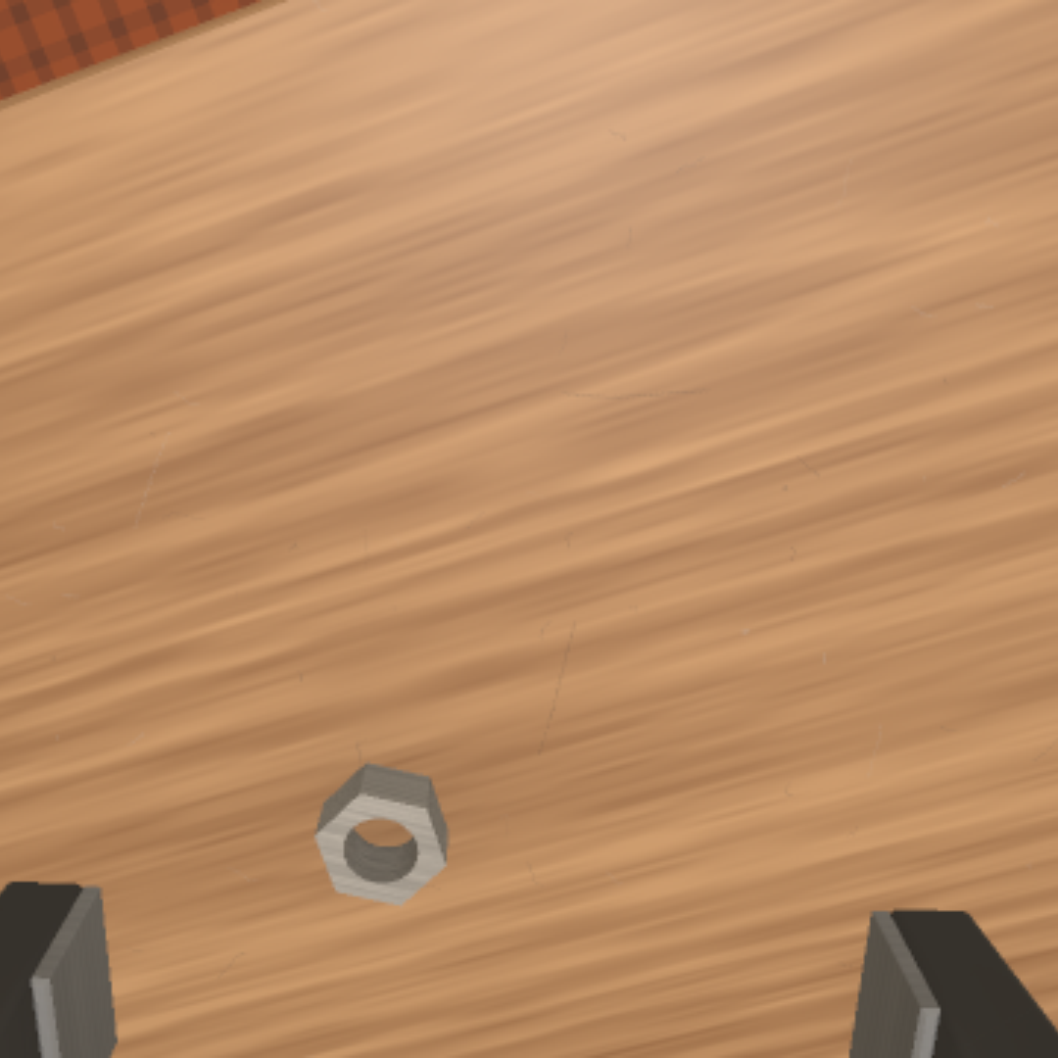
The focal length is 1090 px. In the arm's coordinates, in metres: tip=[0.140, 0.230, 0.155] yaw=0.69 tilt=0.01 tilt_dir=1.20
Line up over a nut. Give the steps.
Nut: at (371, 859)
Spot straight below the gripper: (485, 591)
Error right in the picture ≈ -0.025 m
Error up in the picture ≈ -0.063 m
Picture right, in the arm's axes = (cos(yaw), sin(yaw)) = (cos(0.69), sin(0.69)) = (0.771, 0.637)
Picture up, in the arm's axes = (-sin(yaw), cos(yaw)) = (-0.637, 0.771)
Move = error right * picture right + error up * picture up = -0.025 * (0.771, 0.637) + (-0.063) * (-0.637, 0.771) = (0.021, -0.064) m
Goal = tip + move = (0.140, 0.230) + (0.021, -0.064) = (0.161, 0.166) m
Length of the move = sqrt(0.021^2 + (-0.064)^2) = 0.067 m
Already lined up (within 0.02 m)? 0.067 >= 0.02, so no
